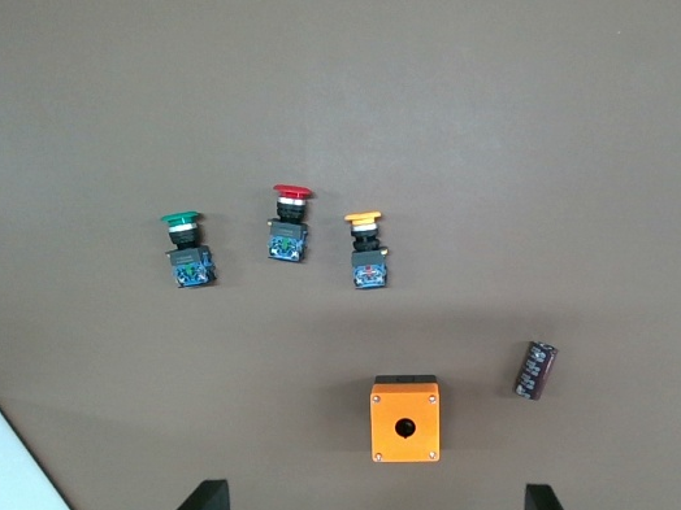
In the real world, how wide is the orange box (centimetres)? Leave out the unit.
7.1
